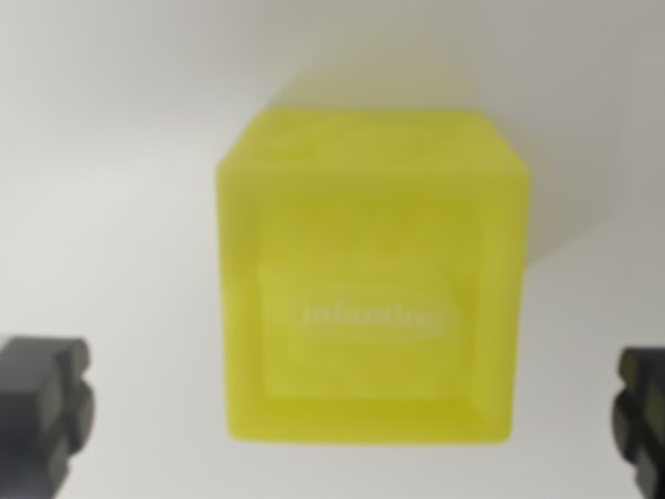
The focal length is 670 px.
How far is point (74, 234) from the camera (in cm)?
17.2
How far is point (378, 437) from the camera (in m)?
0.13
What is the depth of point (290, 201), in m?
0.11
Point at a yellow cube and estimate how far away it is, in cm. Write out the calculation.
Pixel: (373, 224)
Opposite edges: (222, 274), (520, 278)
Span in the image = √((520 - 222)² + (278 - 274)²) = 298 px
Physical span ≈ 5.2 cm
Depth = focal length · physical span / span in the image = 670 · 5.2 / 298 = 11.7 cm
